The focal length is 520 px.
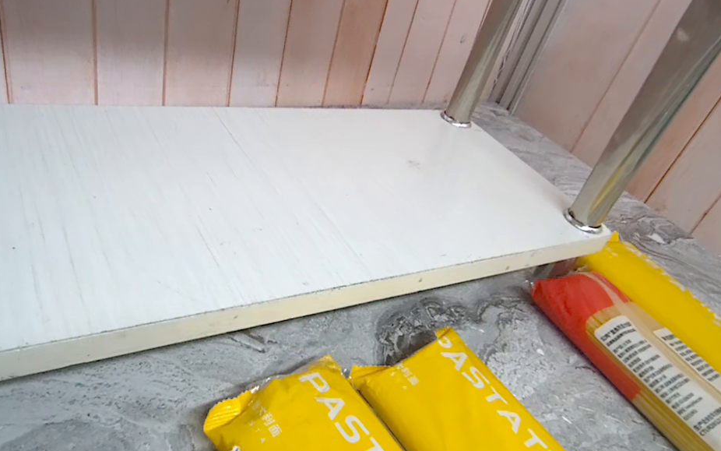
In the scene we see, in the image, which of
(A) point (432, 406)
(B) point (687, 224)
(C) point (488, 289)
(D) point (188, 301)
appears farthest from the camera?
(B) point (687, 224)

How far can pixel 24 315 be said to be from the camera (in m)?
0.20

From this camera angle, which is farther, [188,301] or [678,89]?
[678,89]

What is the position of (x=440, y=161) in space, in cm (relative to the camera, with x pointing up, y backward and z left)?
(4.6, -45.2, -6.3)

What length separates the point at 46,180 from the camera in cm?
27.6

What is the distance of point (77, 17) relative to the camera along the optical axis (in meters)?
0.47

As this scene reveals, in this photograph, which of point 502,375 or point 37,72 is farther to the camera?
point 37,72

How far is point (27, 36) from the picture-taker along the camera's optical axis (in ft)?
1.49

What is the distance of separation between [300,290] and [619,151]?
271mm

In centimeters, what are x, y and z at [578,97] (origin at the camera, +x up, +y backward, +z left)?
(16.9, -83.6, -31.5)

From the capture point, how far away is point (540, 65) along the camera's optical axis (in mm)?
875

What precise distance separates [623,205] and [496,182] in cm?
31.4

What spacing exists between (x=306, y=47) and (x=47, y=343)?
50.9 cm

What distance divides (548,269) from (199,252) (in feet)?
1.01

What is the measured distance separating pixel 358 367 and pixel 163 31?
391 millimetres

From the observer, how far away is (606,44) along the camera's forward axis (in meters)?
0.80

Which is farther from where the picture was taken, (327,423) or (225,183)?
(225,183)

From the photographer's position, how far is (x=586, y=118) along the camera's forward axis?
2.717 feet

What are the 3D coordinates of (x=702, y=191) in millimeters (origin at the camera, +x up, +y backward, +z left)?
(34, -725, -430)

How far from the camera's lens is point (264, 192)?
0.33m

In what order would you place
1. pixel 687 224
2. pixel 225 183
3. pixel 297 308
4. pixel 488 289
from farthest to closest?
pixel 687 224
pixel 488 289
pixel 225 183
pixel 297 308

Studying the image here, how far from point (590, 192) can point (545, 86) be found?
488mm

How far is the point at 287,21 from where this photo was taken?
0.61 meters
